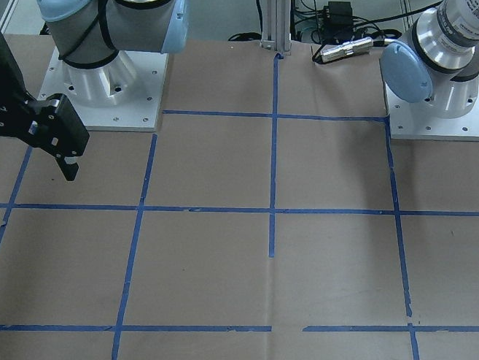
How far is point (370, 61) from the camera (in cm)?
118.4
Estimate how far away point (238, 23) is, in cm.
227.4
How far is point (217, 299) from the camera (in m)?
0.871
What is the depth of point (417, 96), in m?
0.911
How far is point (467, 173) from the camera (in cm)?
104.0
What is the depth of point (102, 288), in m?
0.872
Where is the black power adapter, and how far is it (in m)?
(340, 11), 2.284 m
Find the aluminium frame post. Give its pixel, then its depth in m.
(276, 36), 1.160 m
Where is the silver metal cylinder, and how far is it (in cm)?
(332, 53), 116.9 cm
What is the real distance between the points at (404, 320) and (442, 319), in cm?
6.4
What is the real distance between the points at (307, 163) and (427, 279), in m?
0.339
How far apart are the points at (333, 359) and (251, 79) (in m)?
0.670
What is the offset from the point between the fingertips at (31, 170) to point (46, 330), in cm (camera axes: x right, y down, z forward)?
-12.7, 21.8, 27.4
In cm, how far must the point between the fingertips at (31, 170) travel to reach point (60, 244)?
38.5
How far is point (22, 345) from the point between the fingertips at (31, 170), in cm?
38.8
